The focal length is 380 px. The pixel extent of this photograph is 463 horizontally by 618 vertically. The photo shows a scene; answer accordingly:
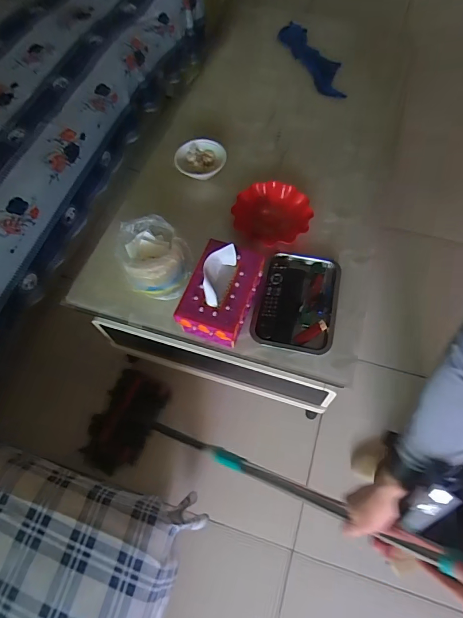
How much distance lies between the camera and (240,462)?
0.79 m

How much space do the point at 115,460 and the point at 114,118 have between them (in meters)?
1.25

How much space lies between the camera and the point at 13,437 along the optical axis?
123.3cm

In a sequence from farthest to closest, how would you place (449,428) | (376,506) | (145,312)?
1. (145,312)
2. (376,506)
3. (449,428)

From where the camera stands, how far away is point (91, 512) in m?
0.81

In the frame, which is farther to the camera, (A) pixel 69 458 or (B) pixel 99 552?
(A) pixel 69 458

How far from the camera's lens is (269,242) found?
96.2 cm

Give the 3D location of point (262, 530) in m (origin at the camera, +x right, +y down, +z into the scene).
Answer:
(0.095, 0.659, 1.181)

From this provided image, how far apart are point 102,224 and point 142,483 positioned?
99.2 cm

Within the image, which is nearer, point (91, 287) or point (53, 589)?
point (53, 589)

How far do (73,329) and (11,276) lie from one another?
264mm

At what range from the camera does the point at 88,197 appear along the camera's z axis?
1488 millimetres

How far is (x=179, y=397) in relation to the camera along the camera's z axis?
4.365 ft

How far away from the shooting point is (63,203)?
136.6 centimetres

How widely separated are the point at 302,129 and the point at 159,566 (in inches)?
48.15

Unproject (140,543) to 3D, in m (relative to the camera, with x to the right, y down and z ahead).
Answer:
(-0.178, 0.462, 0.797)

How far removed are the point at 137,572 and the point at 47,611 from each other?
15.7cm

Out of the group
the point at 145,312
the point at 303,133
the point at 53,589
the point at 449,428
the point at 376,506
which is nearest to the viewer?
the point at 449,428

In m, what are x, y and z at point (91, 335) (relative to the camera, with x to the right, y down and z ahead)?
(-0.493, 0.092, 1.400)

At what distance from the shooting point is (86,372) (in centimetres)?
136.6

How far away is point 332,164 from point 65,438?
1.25 m

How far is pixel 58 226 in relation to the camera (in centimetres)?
138.8

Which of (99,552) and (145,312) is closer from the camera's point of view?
(99,552)
